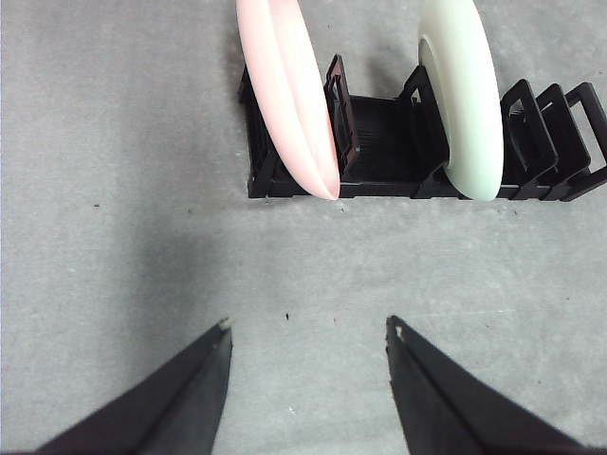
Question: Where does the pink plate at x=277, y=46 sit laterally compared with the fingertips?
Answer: left 21 millimeters

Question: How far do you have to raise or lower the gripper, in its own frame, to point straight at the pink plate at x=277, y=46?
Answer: up 82 millimeters

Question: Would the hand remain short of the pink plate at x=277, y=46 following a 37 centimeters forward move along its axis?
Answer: nope

